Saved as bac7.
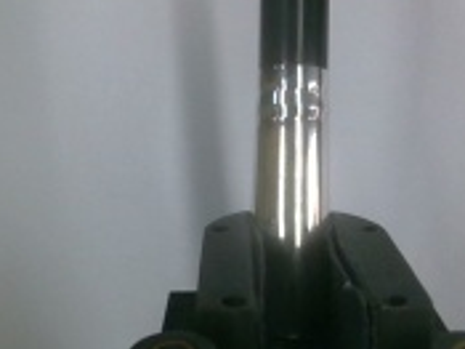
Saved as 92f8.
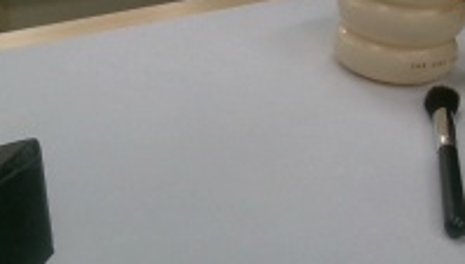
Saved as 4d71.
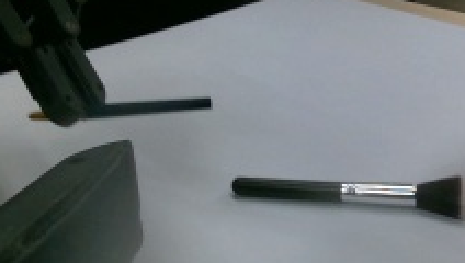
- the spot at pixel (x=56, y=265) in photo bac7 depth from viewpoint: 168 mm.
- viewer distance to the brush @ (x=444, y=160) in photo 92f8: 297 mm.
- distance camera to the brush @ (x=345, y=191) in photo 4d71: 286 mm.
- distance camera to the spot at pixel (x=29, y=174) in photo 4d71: 392 mm.
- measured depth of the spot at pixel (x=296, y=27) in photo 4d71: 595 mm.
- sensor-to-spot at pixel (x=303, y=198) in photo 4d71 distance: 298 mm.
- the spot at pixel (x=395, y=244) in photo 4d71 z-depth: 253 mm.
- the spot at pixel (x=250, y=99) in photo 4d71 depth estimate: 440 mm.
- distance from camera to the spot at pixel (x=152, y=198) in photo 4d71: 334 mm.
